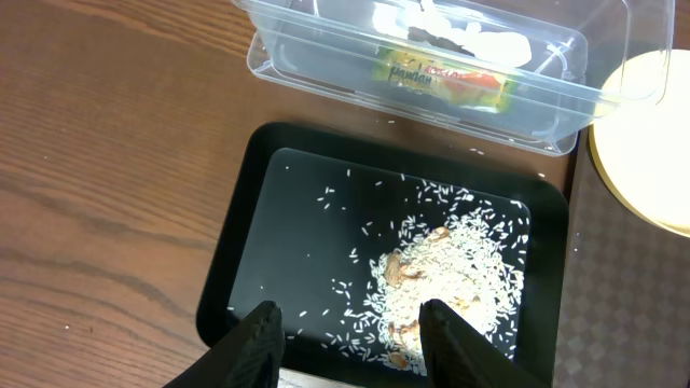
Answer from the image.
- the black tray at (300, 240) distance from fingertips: 22 cm.
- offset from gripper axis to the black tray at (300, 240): Left by 4 cm, then down by 10 cm.
